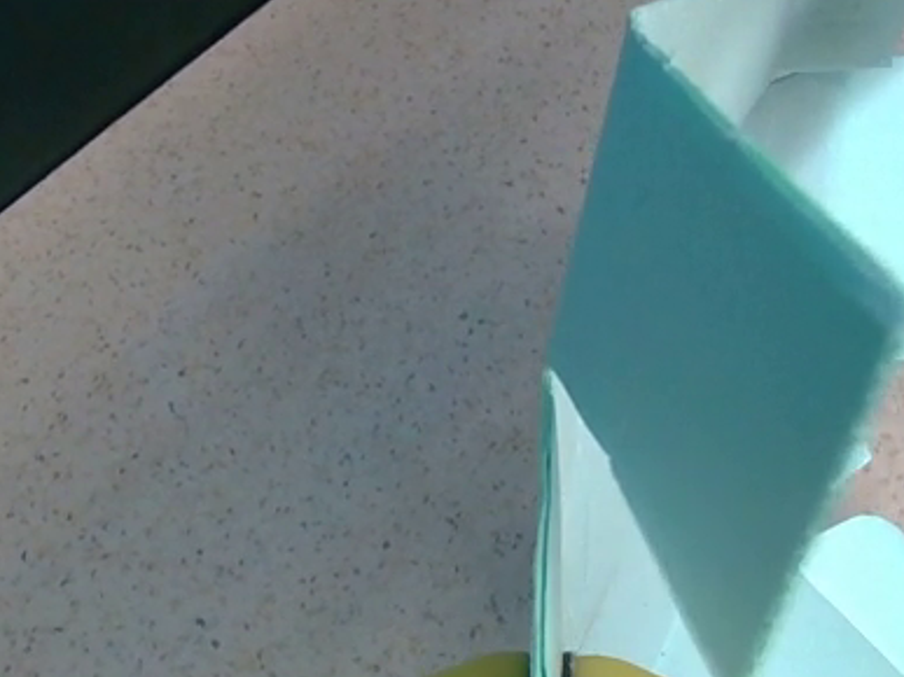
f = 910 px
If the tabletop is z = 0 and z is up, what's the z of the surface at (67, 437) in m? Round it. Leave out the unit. 0.00
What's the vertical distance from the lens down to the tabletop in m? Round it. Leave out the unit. 0.34
